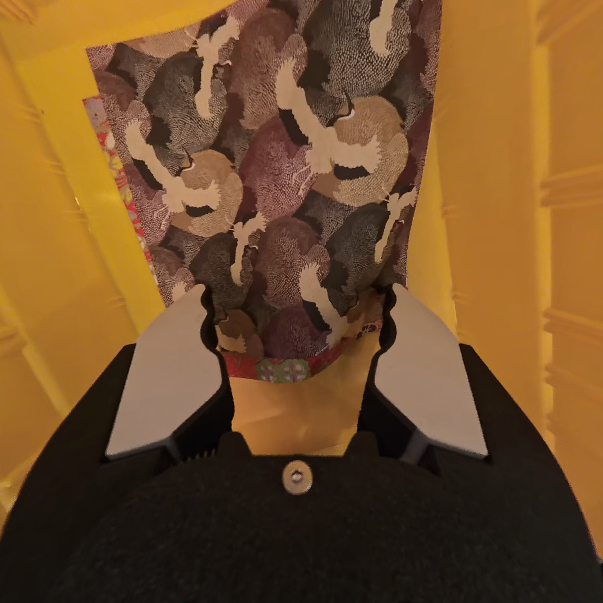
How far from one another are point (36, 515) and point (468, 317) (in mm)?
168

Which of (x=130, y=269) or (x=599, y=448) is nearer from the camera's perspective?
(x=599, y=448)

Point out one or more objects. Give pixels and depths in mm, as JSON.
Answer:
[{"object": "red floral sheet", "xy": [280, 368], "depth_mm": 133}]

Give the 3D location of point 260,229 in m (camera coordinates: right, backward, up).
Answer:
(-0.019, -0.116, 0.033)

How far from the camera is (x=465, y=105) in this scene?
0.336ft

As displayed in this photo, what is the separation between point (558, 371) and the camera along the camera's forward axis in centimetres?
9.5

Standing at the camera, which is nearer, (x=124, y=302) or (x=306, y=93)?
(x=306, y=93)

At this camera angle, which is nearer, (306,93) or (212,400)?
(212,400)

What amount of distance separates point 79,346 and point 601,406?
20.5cm

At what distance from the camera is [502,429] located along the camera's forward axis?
6.1 centimetres

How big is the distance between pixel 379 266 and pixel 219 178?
0.282 feet

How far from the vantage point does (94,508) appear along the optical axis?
0.048m

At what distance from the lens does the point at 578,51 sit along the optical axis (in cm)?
6.6

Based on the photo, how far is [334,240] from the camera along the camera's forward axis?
110mm

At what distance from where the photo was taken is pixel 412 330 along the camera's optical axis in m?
0.091

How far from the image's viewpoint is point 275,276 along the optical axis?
11.8 cm

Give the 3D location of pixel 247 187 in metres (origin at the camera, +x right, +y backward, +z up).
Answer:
(-0.025, -0.115, 0.052)

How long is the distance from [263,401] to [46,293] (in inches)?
4.74
